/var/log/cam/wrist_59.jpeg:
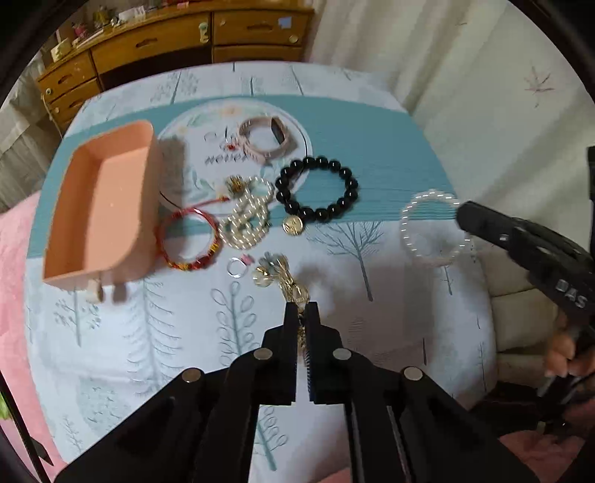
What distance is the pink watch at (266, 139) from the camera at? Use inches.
10.1 in
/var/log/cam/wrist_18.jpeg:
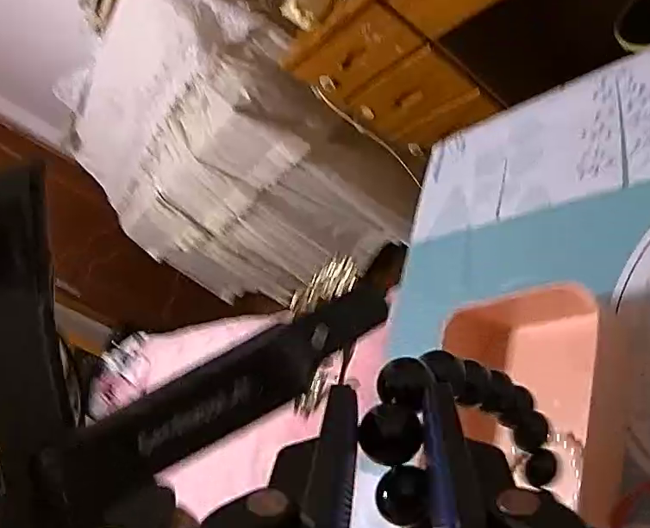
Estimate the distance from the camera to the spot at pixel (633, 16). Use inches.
38.1 in
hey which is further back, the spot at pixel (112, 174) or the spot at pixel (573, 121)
The spot at pixel (112, 174)
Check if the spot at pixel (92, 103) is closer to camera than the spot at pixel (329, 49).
No
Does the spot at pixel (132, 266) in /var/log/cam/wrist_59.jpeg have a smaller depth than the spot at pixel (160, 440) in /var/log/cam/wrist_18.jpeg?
No
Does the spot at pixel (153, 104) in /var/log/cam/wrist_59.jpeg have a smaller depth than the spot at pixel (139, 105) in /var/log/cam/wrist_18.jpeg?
Yes
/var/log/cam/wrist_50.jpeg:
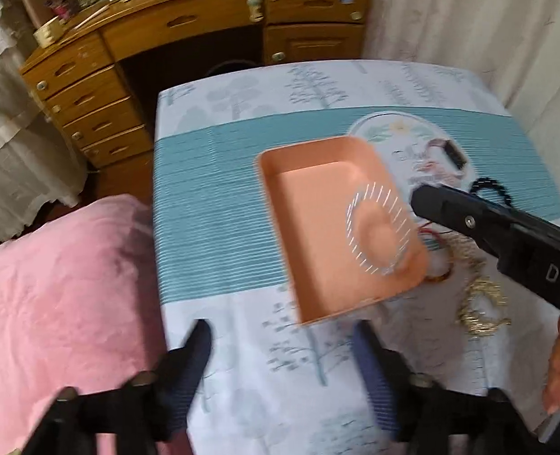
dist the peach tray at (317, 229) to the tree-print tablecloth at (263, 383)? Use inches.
6.5 in
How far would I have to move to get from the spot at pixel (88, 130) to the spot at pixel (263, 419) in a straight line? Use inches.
45.0 in
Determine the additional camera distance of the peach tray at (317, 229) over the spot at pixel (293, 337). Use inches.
1.7 in
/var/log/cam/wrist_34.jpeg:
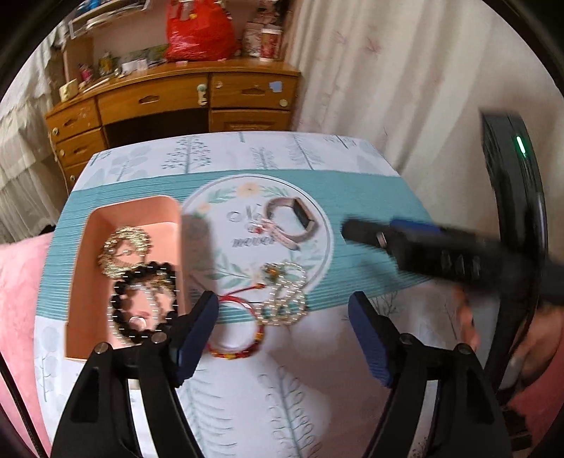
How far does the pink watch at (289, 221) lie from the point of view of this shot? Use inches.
11.0 in
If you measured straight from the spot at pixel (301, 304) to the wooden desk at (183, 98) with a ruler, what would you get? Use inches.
32.9 in
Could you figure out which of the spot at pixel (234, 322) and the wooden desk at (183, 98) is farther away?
The wooden desk at (183, 98)
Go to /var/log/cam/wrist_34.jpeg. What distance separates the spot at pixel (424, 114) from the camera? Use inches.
12.7 in
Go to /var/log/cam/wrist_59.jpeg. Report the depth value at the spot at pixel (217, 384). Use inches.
2.6 in
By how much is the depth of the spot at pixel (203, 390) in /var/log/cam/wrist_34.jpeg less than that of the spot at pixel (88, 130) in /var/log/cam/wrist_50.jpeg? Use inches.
28.0 in
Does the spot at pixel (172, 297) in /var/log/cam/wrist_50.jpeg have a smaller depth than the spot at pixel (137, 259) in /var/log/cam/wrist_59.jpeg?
No
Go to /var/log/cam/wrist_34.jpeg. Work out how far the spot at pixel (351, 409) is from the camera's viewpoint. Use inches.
6.1 in
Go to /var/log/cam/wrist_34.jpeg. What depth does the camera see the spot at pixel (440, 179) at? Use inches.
12.2 in
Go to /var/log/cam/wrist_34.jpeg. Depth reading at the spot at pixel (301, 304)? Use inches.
8.5 in
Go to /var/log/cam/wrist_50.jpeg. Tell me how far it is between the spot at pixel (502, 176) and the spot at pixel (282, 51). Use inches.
30.8 in
